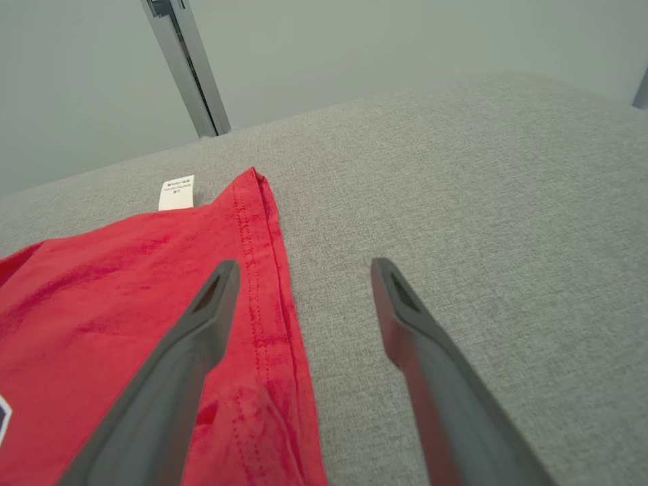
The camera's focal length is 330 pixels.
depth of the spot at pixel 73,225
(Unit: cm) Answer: 26.2
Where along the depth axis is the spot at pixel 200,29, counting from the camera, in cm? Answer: 58.5
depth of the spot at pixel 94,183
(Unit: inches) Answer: 12.8
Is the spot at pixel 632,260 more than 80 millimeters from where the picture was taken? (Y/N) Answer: Y
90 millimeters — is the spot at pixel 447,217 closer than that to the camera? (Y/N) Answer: N
